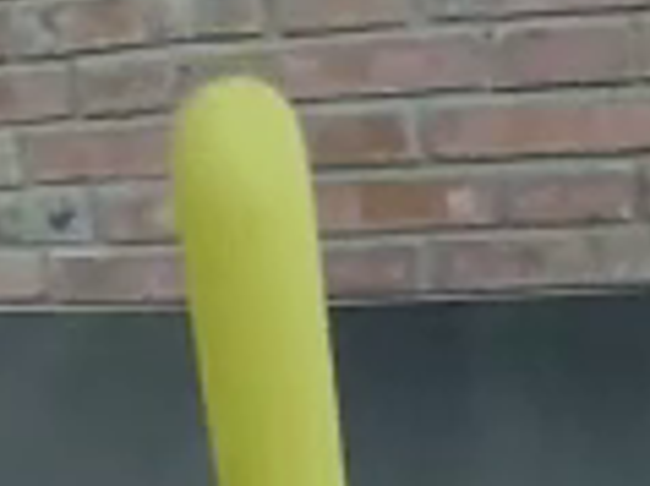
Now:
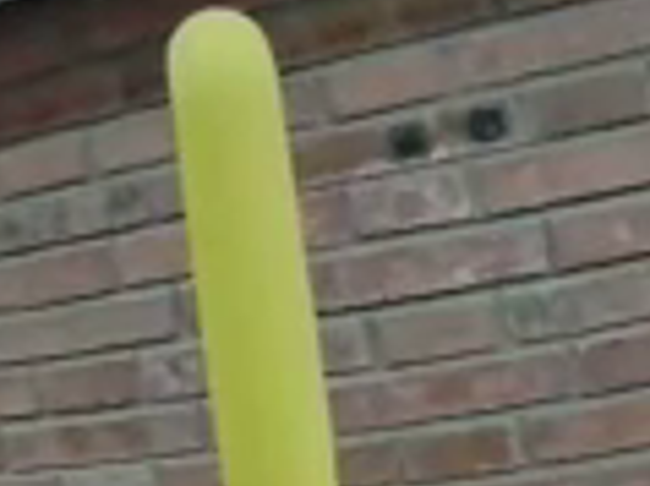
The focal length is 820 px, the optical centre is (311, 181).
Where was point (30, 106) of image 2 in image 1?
out of view
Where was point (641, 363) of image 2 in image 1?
[561, 60]
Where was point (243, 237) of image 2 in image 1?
moved
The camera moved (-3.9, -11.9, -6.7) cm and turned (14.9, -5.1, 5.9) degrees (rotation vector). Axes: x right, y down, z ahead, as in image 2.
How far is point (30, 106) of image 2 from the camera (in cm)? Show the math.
Same point in image 1: out of view, so can't triangulate
Depth by eye ≈ 83.1 cm
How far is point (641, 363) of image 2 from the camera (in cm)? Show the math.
Same point in image 1: (561, 60)
Lens distortion: too large to triangulate
Depth by eye ≈ 70.8 cm
